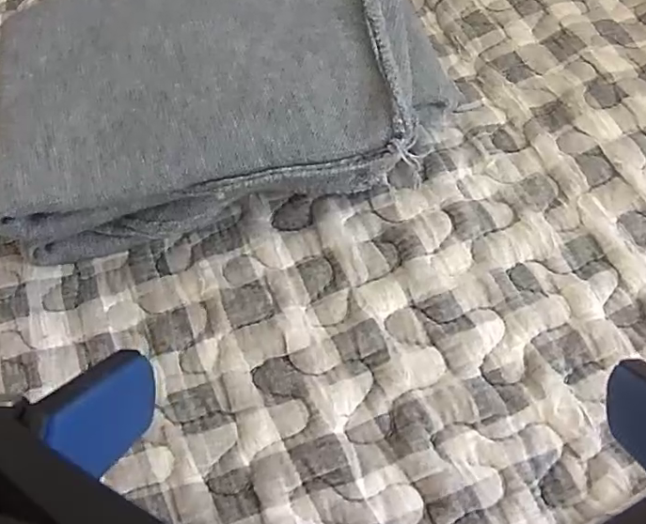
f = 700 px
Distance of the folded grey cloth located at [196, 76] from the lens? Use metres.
0.258 m

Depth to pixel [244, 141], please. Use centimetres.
24.4 cm

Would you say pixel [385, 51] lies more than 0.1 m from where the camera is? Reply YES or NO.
YES

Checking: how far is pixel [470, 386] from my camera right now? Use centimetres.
22.5 cm

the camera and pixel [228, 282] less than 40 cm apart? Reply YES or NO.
YES

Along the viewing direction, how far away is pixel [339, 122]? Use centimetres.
24.9 cm

